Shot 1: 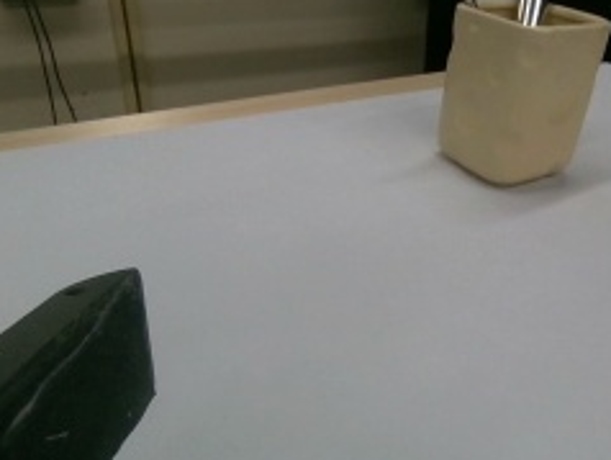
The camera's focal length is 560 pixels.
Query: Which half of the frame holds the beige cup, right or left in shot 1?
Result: Right
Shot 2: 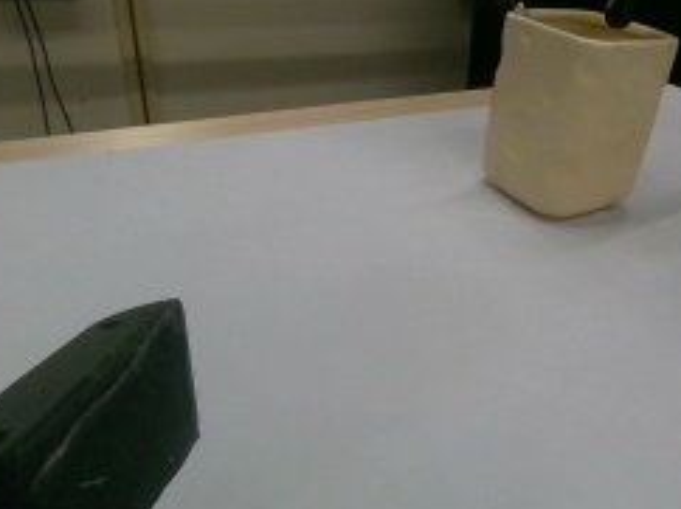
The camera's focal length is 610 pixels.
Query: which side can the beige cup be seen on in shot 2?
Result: Right
